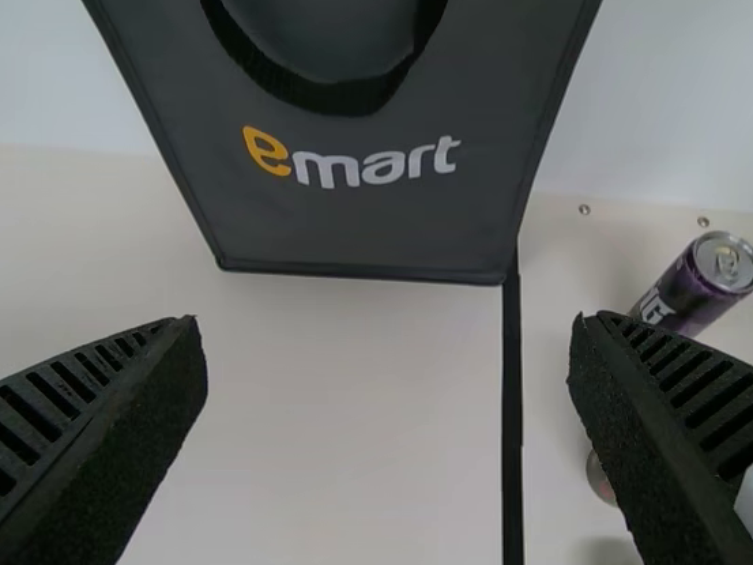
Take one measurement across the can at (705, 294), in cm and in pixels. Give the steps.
Actual size ≈ 5.4 cm
Edge pixels: (671, 263), (724, 312)
Size in the image = √((724 − 671)² + (312 − 263)²) = 72 px
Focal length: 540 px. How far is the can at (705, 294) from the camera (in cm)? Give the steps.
Distance = focal length × actual size / size in the image = 540 × 5.4 / 72 = 40.5 cm
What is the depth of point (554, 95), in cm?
34.4
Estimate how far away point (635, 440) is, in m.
0.08
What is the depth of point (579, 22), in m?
0.30
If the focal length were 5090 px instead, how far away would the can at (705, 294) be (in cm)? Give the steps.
Distance = focal length × actual size / size in the image = 5090 × 5.4 / 72 = 381.8 cm
